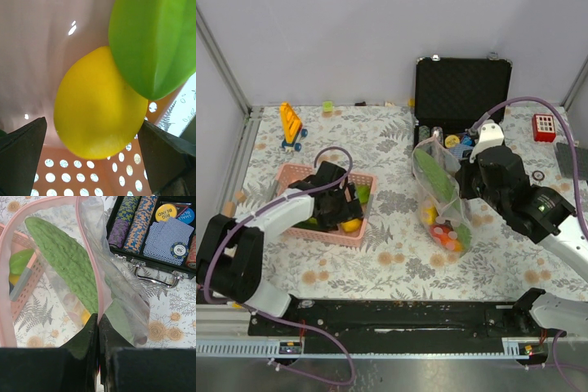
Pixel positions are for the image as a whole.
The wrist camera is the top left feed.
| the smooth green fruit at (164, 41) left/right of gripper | right |
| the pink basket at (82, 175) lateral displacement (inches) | left by 0.3 |
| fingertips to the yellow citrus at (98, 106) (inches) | 1.5 |
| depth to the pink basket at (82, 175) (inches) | 6.8 |
